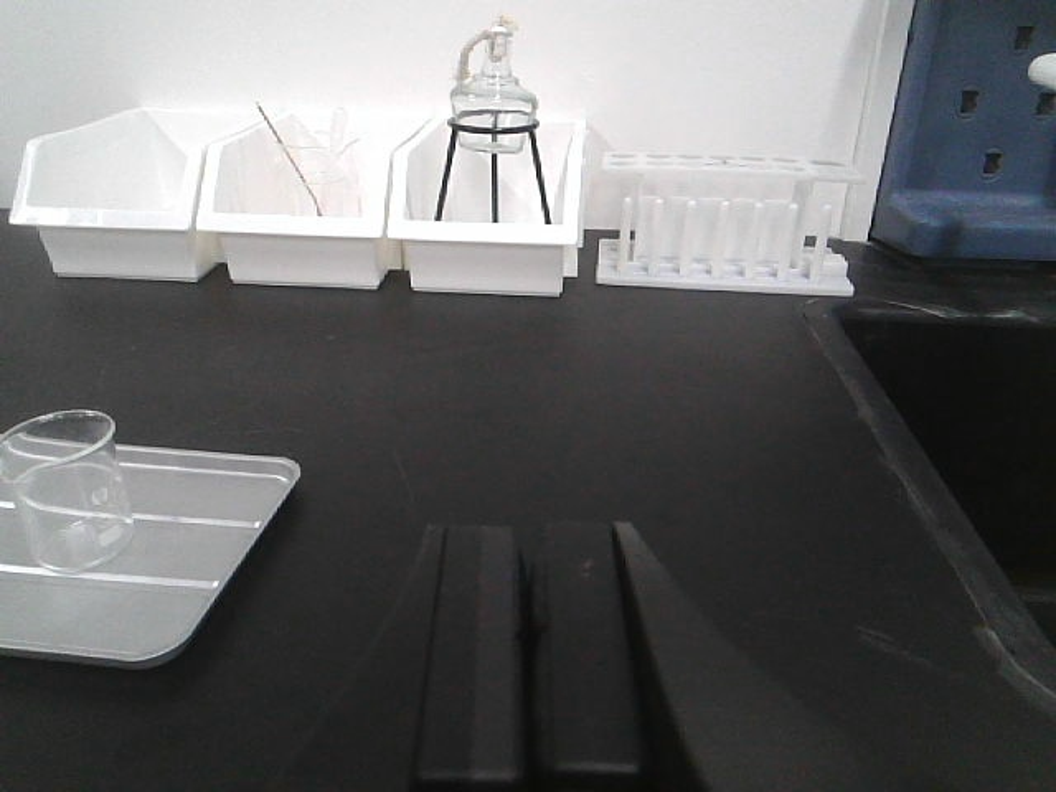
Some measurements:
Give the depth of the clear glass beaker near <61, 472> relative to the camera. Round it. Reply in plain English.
Roughly 37 cm.
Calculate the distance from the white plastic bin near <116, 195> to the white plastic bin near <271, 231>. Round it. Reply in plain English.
It comes to 24 cm.
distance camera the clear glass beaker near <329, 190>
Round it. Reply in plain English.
I'd say 79 cm.
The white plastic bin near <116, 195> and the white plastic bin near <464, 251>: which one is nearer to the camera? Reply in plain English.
The closer one is the white plastic bin near <464, 251>.
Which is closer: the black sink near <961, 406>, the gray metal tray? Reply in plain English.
The gray metal tray is closest.
